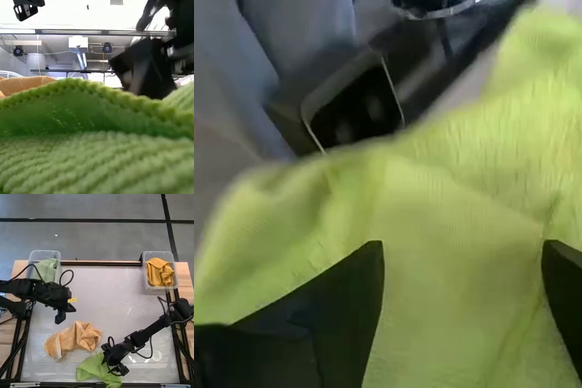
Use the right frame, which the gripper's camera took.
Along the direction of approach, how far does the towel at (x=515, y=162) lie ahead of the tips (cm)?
The towel at (x=515, y=162): 3.4 cm.
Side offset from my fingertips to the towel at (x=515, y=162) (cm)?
Should be 2.0 cm right.
